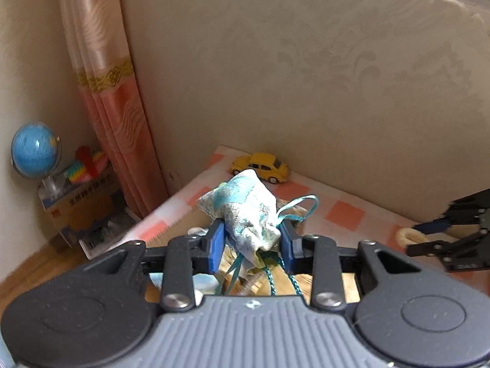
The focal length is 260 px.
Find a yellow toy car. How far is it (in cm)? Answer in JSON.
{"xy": [268, 167], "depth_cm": 47.7}
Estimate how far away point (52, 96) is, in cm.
79.2
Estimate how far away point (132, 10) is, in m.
0.58
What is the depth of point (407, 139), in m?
0.33
